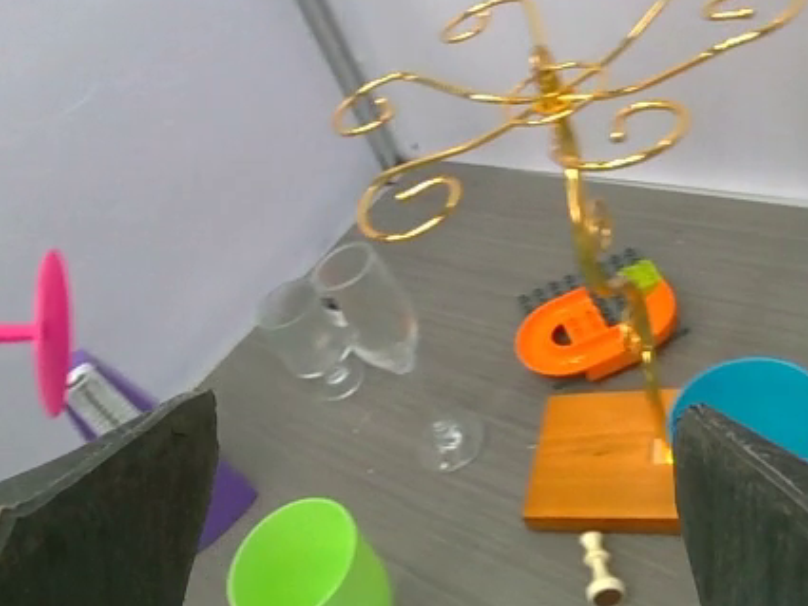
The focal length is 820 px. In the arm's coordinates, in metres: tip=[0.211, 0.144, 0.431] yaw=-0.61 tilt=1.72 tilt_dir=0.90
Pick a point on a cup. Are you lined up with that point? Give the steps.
Cup: at (765, 392)
Where the gripper would land if it went straight down: below the image
Offset right in the image ≈ 0.087 m
Offset up in the image ≈ 0.224 m
Image right, in the arm's axes = (cos(yaw), sin(yaw)) = (cos(-0.61), sin(-0.61)) = (0.820, -0.573)
Image up, in the arm's axes = (-sin(yaw), cos(yaw)) = (0.573, 0.820)
Move = offset right × image right + offset up × image up = 0.087 × (0.820, -0.573) + 0.224 × (0.573, 0.820) = (0.200, 0.134) m
New position = tip + move = (0.211, 0.144) + (0.200, 0.134) = (0.411, 0.278) m
Distance to move = √(0.200² + 0.134²) = 0.241 m
Lined up (within 0.02 m)? 0.241 ≥ 0.02, so no
